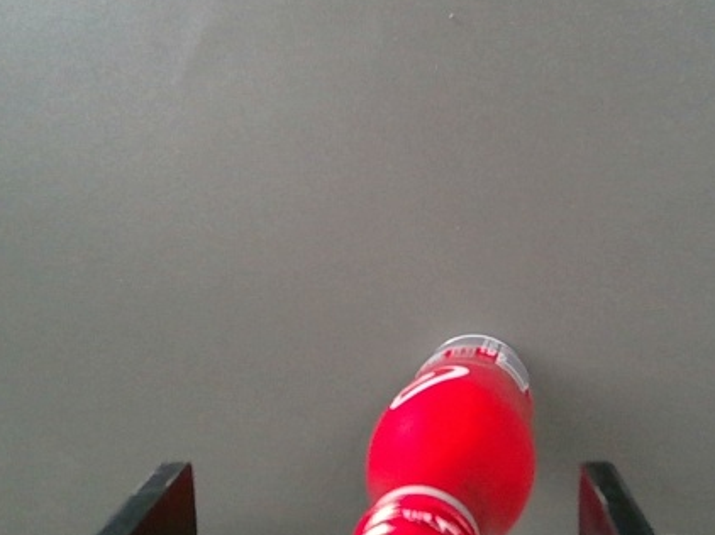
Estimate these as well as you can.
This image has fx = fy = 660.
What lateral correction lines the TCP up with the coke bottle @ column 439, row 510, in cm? right: 1.3
